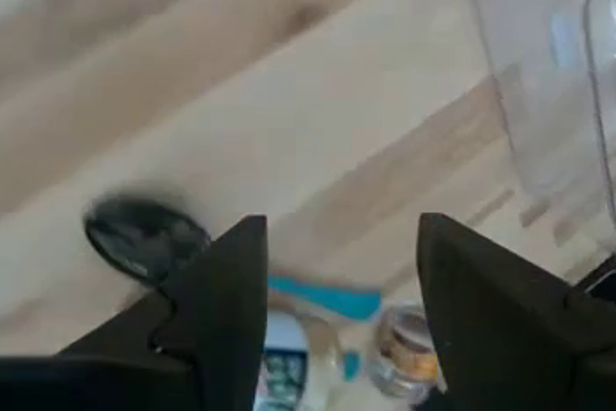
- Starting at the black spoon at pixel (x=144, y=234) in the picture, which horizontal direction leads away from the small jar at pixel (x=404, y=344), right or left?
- Left.
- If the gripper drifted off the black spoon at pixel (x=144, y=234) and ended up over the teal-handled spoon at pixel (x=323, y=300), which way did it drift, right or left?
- Right.
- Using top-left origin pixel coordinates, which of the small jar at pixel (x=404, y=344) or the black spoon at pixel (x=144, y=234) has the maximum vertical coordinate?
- The small jar.
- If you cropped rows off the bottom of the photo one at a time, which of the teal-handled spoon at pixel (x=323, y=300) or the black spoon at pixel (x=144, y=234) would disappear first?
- The teal-handled spoon.
